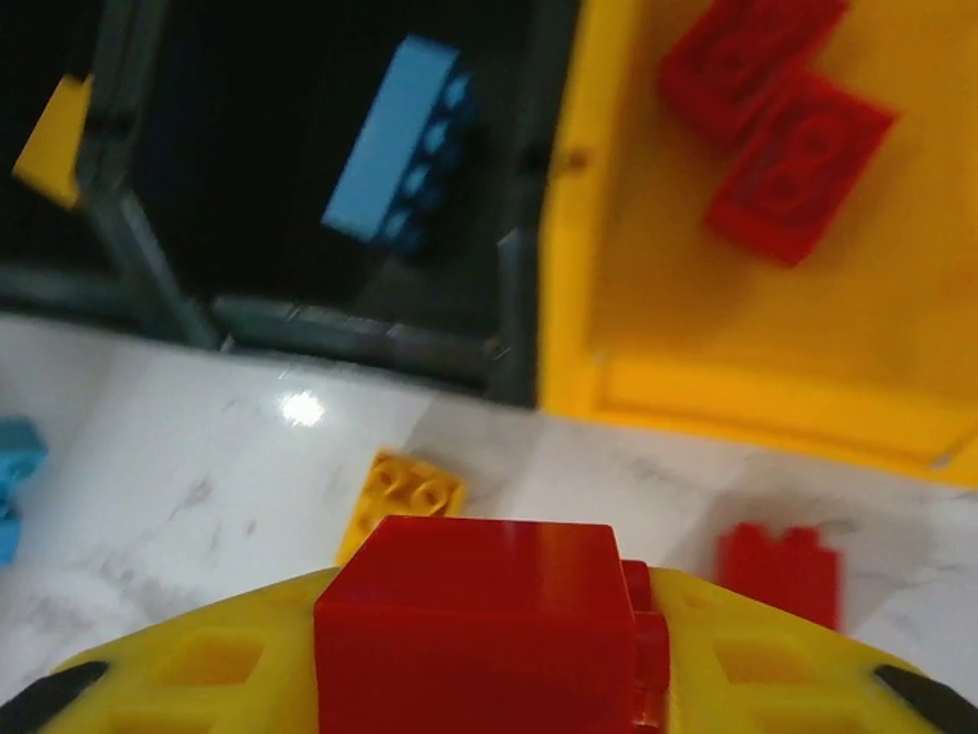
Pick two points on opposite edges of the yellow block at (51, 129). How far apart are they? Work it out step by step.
Actual size ≈ 4.1 cm
Endpoints: (44, 195), (57, 85)
Size in pixels = √((57 − 44)² + (195 − 85)²) = 111 px
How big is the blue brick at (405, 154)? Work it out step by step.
Actual size ≈ 6.7 cm
Endpoints: (367, 242), (452, 49)
Size in pixels = √((452 − 367)² + (242 − 49)²) = 211 px
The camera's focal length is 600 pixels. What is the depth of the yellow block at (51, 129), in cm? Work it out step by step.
Distance from the camera = focal length × actual size / size in pixels = 600 × 4.1 / 111 = 22.2 cm
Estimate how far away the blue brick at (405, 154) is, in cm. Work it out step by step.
Distance from the camera = focal length × actual size / size in pixels = 600 × 6.7 / 211 = 19.1 cm
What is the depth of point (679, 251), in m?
0.198
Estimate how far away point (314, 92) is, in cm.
22.8
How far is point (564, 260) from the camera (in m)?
0.136
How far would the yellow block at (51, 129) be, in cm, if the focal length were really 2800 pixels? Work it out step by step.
Distance from the camera = focal length × actual size / size in pixels = 2800 × 4.1 / 111 = 103.4 cm
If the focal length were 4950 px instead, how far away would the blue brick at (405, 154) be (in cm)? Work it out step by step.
Distance from the camera = focal length × actual size / size in pixels = 4950 × 6.7 / 211 = 157.2 cm
